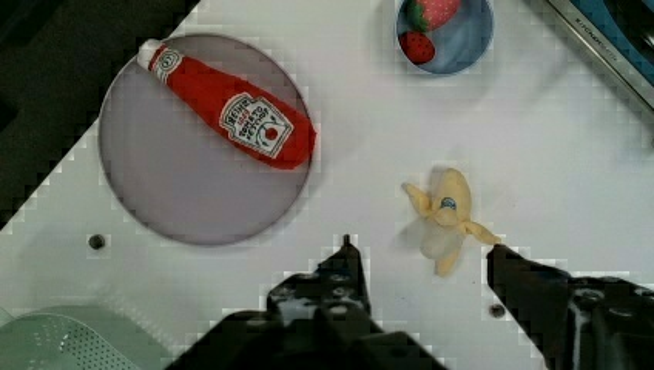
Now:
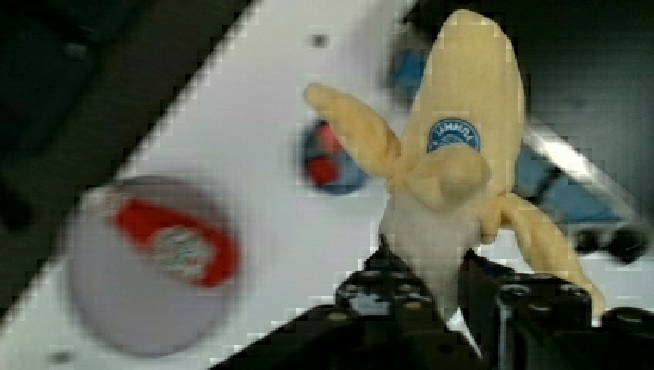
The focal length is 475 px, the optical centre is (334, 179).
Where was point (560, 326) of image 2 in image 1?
on the gripper
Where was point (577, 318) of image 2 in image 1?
on the gripper
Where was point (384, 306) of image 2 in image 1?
on the gripper
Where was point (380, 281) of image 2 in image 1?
on the gripper
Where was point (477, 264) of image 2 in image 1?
on the gripper
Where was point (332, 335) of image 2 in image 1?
on the gripper
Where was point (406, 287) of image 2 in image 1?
on the gripper
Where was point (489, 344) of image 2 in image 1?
on the gripper
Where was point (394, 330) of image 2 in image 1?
on the gripper
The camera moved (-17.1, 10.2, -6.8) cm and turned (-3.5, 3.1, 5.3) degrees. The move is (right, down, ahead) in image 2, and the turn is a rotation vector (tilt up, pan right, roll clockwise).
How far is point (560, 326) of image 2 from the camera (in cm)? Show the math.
Same point in image 1: it moves with the camera, so can't triangulate
Estimated depth ≈ 10.6 cm
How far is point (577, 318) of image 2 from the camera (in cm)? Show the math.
Same point in image 1: it moves with the camera, so can't triangulate
Estimated depth ≈ 10.9 cm
